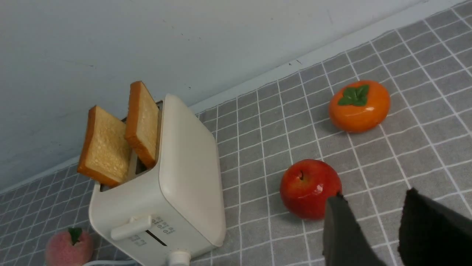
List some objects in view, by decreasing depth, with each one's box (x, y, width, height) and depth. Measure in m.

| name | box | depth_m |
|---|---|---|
| orange persimmon | [329, 80, 61, 53] | 0.476 |
| bread slice | [77, 106, 54, 81] | 0.445 |
| bread slice | [125, 81, 35, 87] | 0.417 |
| red apple | [280, 159, 62, 60] | 0.414 |
| white toaster | [89, 95, 137, 171] | 0.408 |

